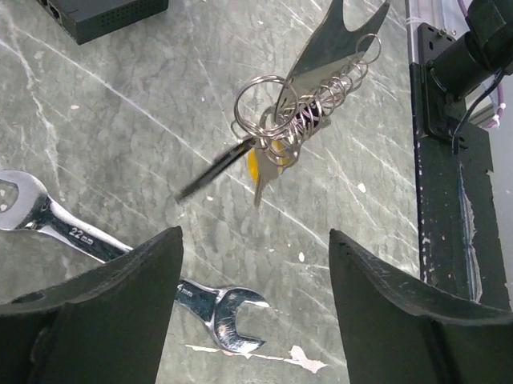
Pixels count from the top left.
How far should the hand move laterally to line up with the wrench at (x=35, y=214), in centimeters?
I'd say 15.4 centimeters to the left.
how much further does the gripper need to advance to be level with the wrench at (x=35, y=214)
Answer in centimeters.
About 5.5 centimeters.
